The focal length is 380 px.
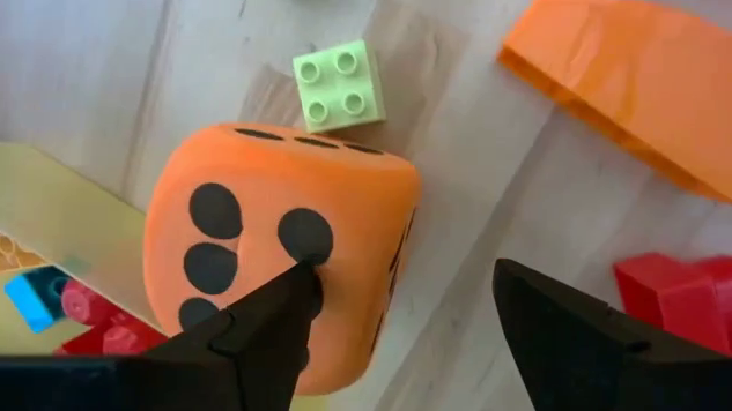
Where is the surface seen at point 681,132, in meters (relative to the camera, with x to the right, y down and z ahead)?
(0.100, -0.023, 0.117)

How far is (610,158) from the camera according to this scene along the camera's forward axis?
0.495 ft

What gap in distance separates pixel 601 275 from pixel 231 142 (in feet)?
0.52

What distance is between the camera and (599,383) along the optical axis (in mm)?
63

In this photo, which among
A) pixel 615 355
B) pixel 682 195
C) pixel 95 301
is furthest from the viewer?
pixel 95 301

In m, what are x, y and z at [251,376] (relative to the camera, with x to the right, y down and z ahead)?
(-0.020, 0.030, 0.065)

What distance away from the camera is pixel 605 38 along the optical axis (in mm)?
117

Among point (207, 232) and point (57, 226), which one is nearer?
point (207, 232)

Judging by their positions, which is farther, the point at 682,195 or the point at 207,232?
the point at 682,195

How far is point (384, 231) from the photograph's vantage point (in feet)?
0.35

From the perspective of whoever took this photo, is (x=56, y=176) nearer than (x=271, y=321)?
No

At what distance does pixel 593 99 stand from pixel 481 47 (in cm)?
5.3

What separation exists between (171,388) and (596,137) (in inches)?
6.52

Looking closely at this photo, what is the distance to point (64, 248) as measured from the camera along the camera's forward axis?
163 millimetres

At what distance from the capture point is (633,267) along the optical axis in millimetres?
150

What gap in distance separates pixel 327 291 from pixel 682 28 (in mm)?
133

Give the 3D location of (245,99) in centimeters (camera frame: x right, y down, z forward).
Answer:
(-5.9, -5.2, 18.6)

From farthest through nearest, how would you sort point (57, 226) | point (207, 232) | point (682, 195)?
point (57, 226), point (682, 195), point (207, 232)

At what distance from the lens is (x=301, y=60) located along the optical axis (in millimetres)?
154

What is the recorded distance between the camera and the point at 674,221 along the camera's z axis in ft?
0.49

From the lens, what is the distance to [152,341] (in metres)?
0.18

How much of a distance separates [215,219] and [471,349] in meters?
0.14

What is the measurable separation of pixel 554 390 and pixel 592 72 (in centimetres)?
9.8
